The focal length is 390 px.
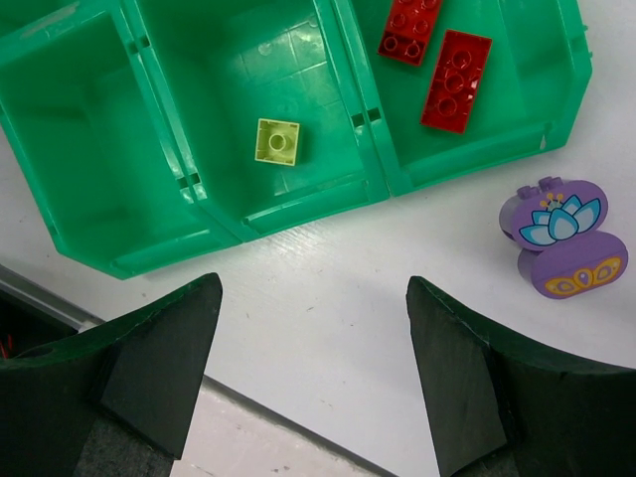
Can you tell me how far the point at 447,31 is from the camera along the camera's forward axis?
260 millimetres

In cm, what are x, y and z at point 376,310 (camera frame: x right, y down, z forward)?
(4.3, 6.3, 33.2)

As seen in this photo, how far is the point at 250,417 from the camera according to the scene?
367mm

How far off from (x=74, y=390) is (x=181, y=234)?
259mm

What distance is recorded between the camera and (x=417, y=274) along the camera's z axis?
32.1 cm

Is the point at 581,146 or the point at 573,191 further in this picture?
the point at 581,146

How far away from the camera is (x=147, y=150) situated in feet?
1.106

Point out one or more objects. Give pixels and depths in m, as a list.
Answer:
- bright green plastic compartment tray [364,120]: 0.230 m
- square yellow-green brick [277,141]: 0.302 m

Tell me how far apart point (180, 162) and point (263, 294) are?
0.143 m

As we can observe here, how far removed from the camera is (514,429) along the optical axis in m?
0.064

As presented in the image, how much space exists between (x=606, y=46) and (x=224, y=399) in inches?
16.69

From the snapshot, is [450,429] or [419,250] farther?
[419,250]

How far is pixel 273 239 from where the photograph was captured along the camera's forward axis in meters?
0.338

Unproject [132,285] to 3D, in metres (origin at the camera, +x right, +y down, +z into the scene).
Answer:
(-0.185, 0.047, 0.370)

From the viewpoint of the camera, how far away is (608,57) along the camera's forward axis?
0.270 metres

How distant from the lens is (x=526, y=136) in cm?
24.9

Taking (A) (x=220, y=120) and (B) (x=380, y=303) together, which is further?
(B) (x=380, y=303)

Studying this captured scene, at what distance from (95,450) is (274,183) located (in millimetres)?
264
